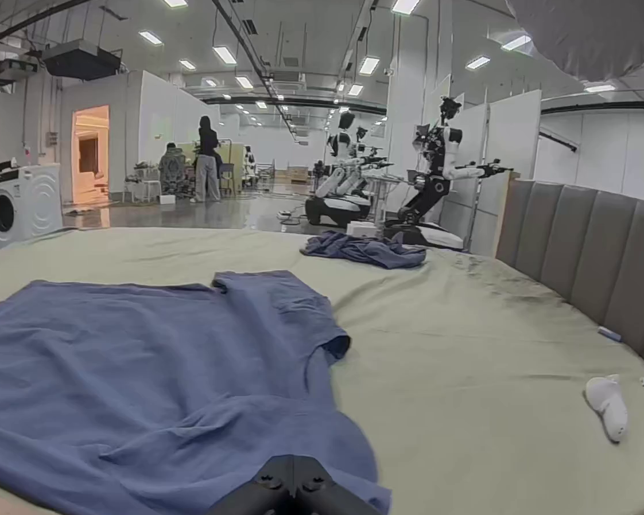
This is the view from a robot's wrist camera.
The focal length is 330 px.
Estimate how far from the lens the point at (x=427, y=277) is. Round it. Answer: 0.83 m
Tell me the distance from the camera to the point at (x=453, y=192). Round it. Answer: 4.13 m
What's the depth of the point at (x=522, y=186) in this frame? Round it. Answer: 1.12 m
